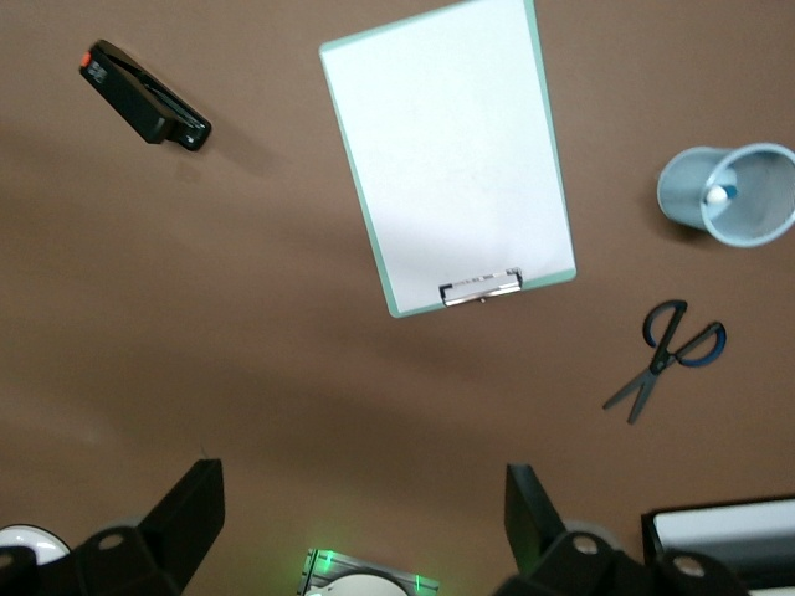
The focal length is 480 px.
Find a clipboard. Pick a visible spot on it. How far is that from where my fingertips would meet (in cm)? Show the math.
Where the fingertips would meet: pixel (368, 475), depth ~ 16.4 cm
Clipboard: pixel (440, 96), depth ~ 50.7 cm
Ahead = object depth - fingertip depth = 50.7 - 16.4 = 34.3 cm
Right of the fingertips ~ 5.3 cm
Down from the fingertips ~ -27.6 cm
Total distance = sqrt(ahead**2 + right**2 + down**2) = sqrt(34.3**2 + 5.3**2 + (-27.6)**2) = 44.3 cm
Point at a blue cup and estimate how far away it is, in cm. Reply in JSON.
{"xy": [747, 216], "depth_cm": 47.5}
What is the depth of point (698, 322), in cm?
55.8
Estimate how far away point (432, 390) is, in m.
0.605
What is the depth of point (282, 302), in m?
0.586
